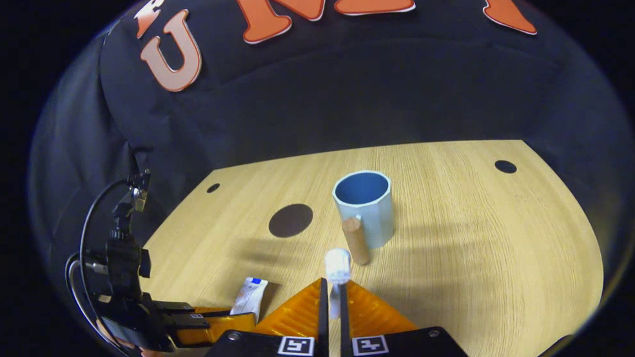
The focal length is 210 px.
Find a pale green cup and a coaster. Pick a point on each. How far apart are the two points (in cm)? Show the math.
Pale green cup: at (365, 209), depth ≈ 23.1 cm
Coaster: at (290, 221), depth ≈ 39.2 cm
Difference in the image plane ≈ 12.4 cm
Depth difference = 39.2 − 23.1 = 16.1 cm
Distance = √(difference in the image plane² + depth difference²) = √(12.4² + 16.1²) = 20.3 cm
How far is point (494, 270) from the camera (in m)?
0.187
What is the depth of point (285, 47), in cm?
34.3
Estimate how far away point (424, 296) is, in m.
0.203
